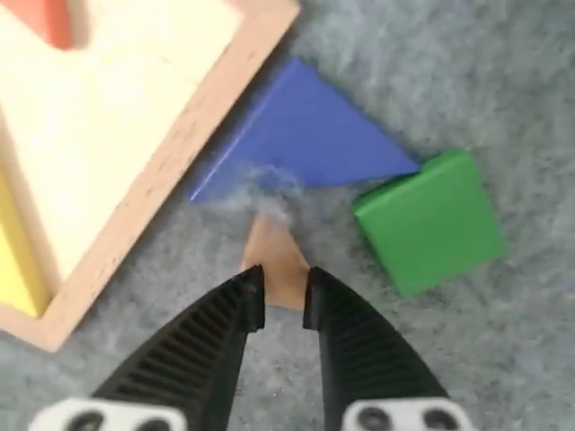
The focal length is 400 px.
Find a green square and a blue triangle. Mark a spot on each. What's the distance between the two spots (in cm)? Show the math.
Green square: pixel (430, 221), depth ~ 11.1 cm
Blue triangle: pixel (310, 144), depth ~ 10.5 cm
Difference in the image plane ~ 3.9 cm
Depth difference = 11.1 - 10.5 = 0.6 cm
Straight-line distance = sqrt(difference in the image plane**2 + depth difference**2) = sqrt(3.9**2 + 0.6**2) = 3.9 cm
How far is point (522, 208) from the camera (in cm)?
12.5
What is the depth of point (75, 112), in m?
0.105
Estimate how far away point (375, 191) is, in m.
0.116
